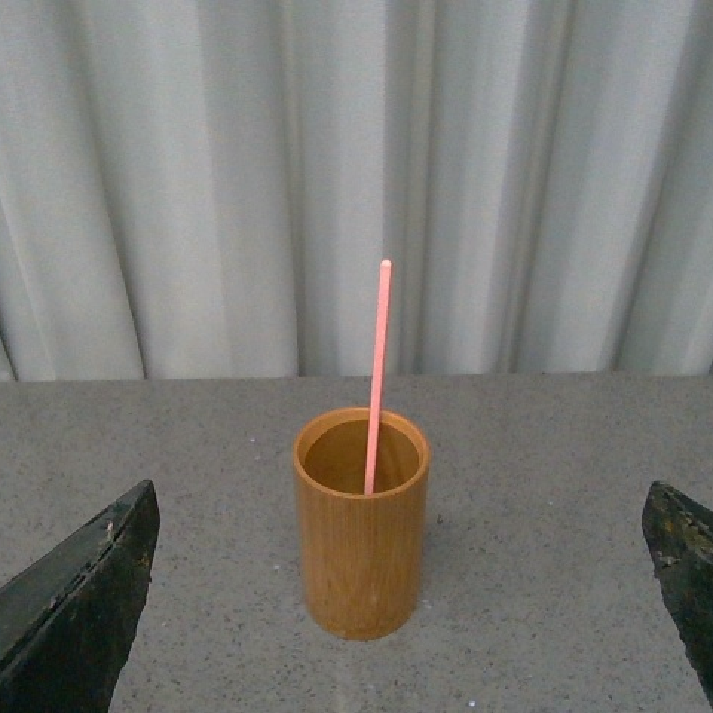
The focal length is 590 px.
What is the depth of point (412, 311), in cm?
65.4
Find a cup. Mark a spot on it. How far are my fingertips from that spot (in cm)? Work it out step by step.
Where the fingertips would meet: pixel (387, 496), depth ≈ 10.0 cm
Cup: pixel (361, 541), depth ≈ 32.7 cm
Forward = object depth - fingertip depth = 32.7 - 10.0 = 22.7 cm
Right of the fingertips ≈ 0.4 cm
Down from the fingertips ≈ 7.6 cm
Total distance = √(forward² + right² + down²) = √(22.7² + 0.4² + 7.6²) = 23.9 cm
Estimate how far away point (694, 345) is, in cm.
64.9
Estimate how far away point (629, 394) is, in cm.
62.0
